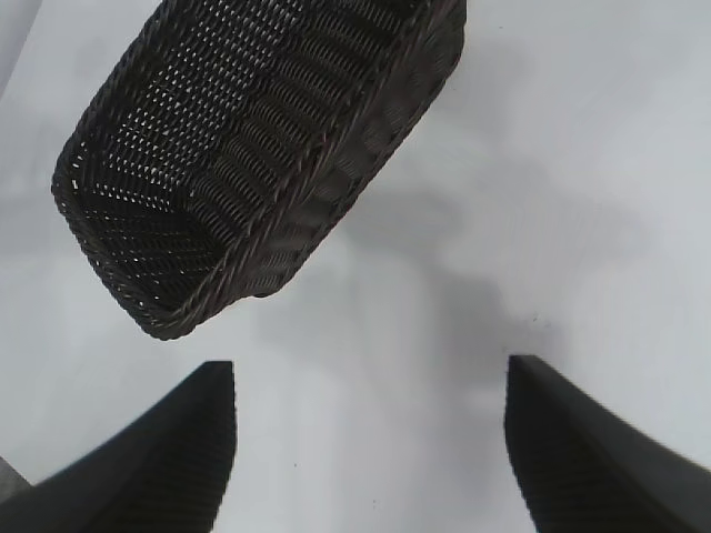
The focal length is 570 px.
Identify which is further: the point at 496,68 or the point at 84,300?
the point at 84,300

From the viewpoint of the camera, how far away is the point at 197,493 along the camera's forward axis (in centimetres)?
9.8

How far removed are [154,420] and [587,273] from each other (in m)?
0.281

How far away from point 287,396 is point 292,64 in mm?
234

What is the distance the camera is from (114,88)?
0.373 m

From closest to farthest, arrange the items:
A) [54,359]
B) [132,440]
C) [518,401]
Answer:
[132,440], [518,401], [54,359]

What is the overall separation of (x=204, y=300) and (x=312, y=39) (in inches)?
8.82

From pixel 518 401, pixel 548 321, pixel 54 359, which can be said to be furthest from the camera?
pixel 54 359

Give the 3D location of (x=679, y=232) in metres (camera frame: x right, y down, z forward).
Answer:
(0.172, -0.012, 0.309)

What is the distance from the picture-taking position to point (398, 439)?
0.342m

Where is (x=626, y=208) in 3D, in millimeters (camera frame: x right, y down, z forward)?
(150, -26, 324)

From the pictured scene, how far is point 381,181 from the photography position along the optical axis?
15.74 inches

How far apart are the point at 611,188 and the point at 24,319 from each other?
51.5 centimetres

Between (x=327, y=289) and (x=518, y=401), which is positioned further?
(x=327, y=289)

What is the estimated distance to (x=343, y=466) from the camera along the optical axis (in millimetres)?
352

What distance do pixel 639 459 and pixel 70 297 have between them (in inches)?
21.11

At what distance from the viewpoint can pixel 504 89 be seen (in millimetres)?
380

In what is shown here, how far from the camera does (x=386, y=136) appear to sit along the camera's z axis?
0.347m

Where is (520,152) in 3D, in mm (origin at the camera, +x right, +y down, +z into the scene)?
(102, -64, 362)

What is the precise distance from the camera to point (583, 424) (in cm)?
8.9

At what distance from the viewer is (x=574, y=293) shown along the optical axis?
32.2 centimetres

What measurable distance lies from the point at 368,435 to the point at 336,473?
1.23 inches

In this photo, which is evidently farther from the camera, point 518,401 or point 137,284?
point 137,284
